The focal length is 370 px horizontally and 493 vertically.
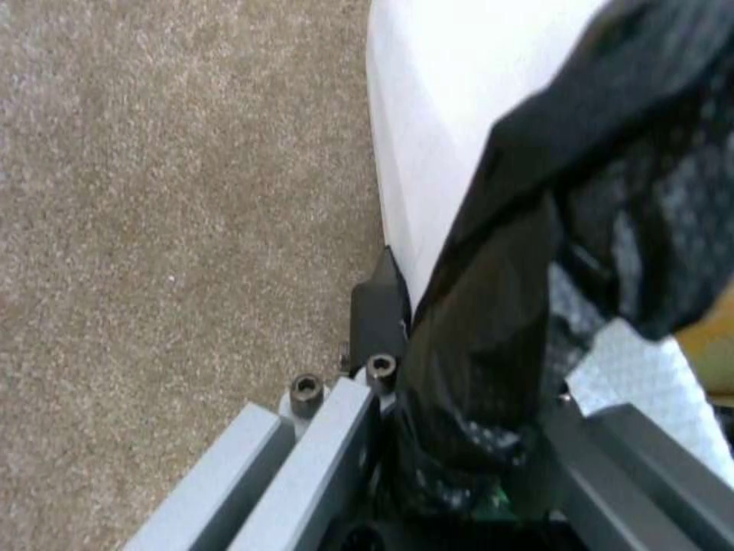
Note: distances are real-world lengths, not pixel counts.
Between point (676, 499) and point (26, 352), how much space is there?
27.1cm

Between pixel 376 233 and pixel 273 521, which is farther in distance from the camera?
pixel 376 233

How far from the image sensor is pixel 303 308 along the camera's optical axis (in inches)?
10.41

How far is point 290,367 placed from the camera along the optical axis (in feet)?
0.839

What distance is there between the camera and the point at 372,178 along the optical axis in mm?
301

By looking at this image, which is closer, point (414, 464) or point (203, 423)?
point (414, 464)

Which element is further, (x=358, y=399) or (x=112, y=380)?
(x=112, y=380)

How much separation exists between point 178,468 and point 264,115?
184 millimetres

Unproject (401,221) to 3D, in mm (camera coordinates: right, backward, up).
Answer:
(14, -138, 14)

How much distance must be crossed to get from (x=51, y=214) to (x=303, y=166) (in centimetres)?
15.3

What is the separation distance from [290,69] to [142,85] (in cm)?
10.1

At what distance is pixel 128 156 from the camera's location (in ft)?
0.755

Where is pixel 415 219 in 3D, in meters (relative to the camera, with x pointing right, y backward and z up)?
(0.018, -0.130, 0.014)

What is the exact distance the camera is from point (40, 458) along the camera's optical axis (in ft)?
0.641

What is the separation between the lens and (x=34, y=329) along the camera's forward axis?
20.0 cm

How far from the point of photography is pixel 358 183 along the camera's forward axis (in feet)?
0.970

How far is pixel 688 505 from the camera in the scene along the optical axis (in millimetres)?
65
